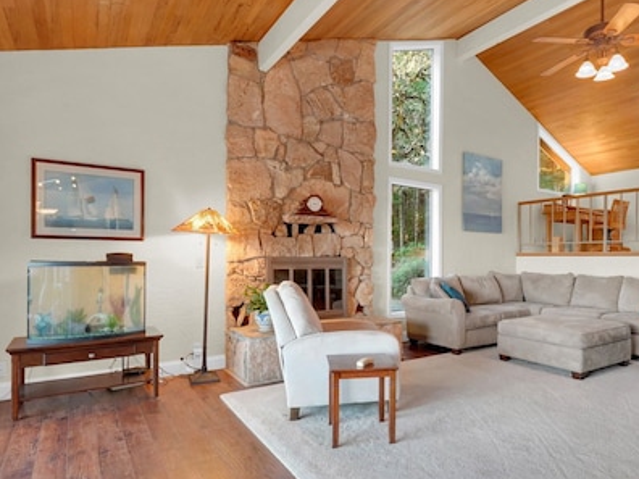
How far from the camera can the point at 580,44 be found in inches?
151

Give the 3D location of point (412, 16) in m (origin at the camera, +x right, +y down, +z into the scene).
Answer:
(1.10, -2.58, 5.35)

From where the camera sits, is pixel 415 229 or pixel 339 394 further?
pixel 415 229

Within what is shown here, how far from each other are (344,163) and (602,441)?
391 centimetres

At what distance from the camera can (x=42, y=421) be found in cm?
331

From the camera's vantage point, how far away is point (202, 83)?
4.70 metres

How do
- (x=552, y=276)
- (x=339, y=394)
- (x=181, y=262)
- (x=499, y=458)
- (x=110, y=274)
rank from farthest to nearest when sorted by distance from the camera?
(x=552, y=276)
(x=181, y=262)
(x=110, y=274)
(x=339, y=394)
(x=499, y=458)

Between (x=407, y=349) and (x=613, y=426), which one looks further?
(x=407, y=349)

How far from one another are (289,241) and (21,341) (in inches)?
98.8

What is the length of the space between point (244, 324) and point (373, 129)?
2822 mm

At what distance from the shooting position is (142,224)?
4.37 metres

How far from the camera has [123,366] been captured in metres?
4.23

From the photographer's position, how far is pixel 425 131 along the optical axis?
6516 mm

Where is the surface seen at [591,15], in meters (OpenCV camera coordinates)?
(3.33, -2.74, 5.39)

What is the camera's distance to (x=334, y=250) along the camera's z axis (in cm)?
546

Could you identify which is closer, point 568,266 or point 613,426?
point 613,426

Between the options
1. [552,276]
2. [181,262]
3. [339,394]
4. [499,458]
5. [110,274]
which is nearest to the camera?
[499,458]

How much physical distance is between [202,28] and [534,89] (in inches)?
204

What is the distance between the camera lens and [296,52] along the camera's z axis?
17.6 feet

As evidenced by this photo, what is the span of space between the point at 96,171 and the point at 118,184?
0.19 metres

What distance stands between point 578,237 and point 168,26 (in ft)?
19.9

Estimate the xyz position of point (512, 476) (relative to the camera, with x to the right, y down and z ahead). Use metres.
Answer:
(0.97, 1.19, 2.22)

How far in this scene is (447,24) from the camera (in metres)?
5.87
